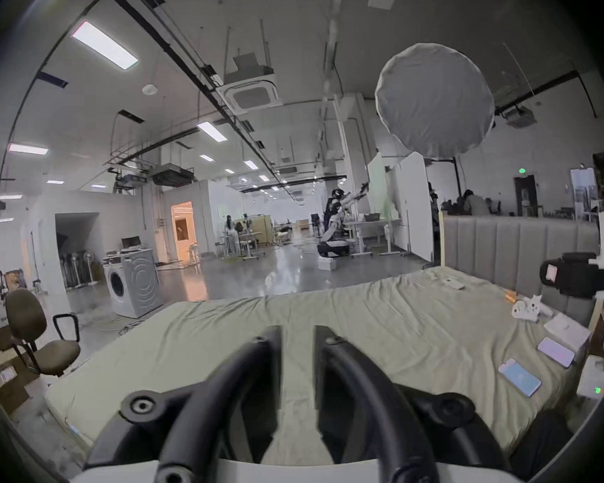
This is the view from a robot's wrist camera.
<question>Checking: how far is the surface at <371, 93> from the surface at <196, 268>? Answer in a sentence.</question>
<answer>Measured in 3D, the distance from the surface at <371, 93> to the surface at <196, 268> is 8.03m.</answer>
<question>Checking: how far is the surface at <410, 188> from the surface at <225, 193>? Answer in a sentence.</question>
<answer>Measured in 3D, the distance from the surface at <410, 188> to the surface at <225, 193> is 6.77m.</answer>
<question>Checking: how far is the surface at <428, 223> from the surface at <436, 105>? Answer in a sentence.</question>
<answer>Measured in 3D, the distance from the surface at <428, 223> to the surface at <436, 105> is 2.12m.</answer>
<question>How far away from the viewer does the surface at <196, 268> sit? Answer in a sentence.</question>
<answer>The surface at <196, 268> appears at a camera distance of 5.22m.</answer>
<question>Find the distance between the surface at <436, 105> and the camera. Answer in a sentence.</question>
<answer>Measured from the camera, the surface at <436, 105> is 0.89m away.</answer>
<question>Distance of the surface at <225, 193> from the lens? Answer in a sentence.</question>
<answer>The surface at <225, 193> has a depth from the camera of 7.53m.</answer>
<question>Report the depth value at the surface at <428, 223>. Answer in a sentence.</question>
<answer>The surface at <428, 223> has a depth from the camera of 2.63m.</answer>
